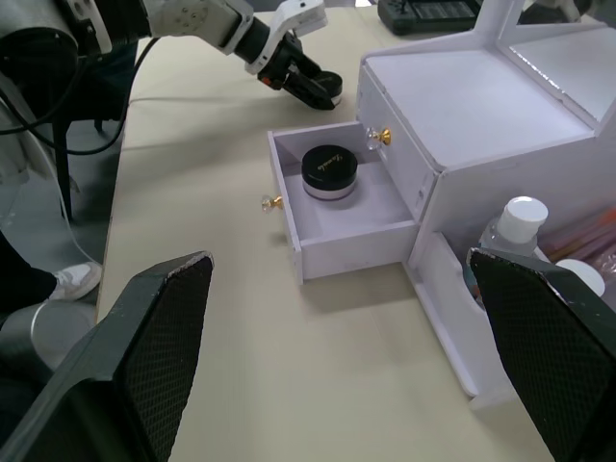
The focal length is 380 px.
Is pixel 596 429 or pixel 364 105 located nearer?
pixel 596 429

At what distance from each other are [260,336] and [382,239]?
0.119 metres

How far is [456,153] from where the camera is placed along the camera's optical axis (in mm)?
246

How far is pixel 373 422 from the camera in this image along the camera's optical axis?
0.820ft

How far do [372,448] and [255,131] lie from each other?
0.347 meters

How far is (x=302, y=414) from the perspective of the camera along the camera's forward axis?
0.827 feet

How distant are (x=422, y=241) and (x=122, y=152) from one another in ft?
1.127

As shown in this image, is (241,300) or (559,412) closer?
(559,412)

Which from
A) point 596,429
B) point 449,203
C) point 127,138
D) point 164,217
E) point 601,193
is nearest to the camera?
point 596,429

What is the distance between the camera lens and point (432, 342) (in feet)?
0.944

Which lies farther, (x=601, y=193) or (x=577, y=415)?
(x=601, y=193)

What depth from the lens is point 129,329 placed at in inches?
2.45

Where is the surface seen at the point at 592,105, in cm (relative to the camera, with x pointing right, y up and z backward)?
(20.1, 8.9, -26.9)

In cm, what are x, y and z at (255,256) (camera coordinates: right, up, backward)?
(-5.0, -2.5, -33.5)

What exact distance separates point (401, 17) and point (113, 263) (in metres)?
0.569

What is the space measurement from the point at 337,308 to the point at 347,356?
0.131 ft

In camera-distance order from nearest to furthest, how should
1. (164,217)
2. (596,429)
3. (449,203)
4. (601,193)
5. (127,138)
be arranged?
1. (596,429)
2. (449,203)
3. (601,193)
4. (164,217)
5. (127,138)

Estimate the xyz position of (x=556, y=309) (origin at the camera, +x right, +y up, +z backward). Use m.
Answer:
(0.045, -0.015, -0.069)

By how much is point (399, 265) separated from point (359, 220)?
0.053m

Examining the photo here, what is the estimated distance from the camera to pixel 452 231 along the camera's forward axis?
0.916 feet

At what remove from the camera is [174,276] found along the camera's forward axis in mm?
77

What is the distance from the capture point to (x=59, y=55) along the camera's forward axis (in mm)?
310

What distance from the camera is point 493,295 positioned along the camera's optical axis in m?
0.092
